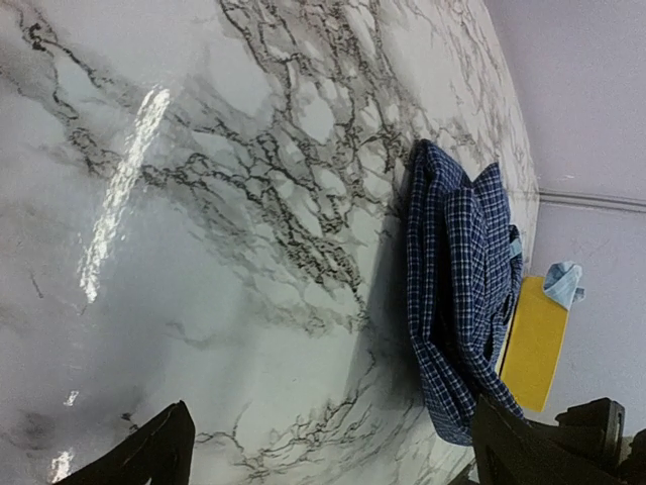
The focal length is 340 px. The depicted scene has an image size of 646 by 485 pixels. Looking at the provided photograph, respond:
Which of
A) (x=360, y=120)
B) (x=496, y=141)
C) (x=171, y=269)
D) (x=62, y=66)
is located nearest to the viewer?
(x=62, y=66)

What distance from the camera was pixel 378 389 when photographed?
22.5 cm

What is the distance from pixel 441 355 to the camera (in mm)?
200

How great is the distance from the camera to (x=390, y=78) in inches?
7.47

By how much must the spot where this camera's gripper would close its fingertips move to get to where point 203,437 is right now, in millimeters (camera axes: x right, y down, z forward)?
(-54, 25, 29)

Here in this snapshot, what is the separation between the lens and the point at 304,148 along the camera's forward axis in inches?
5.74

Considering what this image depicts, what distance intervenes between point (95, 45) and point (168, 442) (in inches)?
4.64

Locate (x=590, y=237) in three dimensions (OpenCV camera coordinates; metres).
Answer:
(0.719, -0.031, 0.747)

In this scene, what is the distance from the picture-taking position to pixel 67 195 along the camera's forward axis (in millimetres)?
77

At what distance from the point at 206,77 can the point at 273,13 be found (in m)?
0.05

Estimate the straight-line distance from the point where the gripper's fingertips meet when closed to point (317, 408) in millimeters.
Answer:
92

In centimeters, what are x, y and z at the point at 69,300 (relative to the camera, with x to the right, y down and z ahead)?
(-7.8, 1.5, 8.1)

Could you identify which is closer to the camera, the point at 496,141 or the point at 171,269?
the point at 171,269

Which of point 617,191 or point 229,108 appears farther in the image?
point 617,191

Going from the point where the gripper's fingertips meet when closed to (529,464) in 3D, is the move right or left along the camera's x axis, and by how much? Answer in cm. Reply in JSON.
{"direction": "right", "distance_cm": 4.5}

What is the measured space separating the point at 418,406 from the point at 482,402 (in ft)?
0.76

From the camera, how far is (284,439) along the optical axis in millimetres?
159

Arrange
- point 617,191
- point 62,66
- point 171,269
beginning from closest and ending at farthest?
point 62,66 < point 171,269 < point 617,191

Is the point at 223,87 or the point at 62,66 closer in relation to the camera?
the point at 62,66

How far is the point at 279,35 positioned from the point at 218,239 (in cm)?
8.9

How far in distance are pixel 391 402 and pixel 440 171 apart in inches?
6.95

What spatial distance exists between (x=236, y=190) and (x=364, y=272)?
0.10 metres

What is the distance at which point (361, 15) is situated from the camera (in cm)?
16.2

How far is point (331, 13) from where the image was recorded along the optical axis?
5.70 inches

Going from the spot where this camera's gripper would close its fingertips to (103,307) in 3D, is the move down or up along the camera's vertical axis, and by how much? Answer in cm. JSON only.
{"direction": "up", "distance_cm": 3.5}

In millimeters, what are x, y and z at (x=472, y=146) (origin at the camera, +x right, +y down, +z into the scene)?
(145, -104, 313)

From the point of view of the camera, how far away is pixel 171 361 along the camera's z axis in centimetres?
10.9
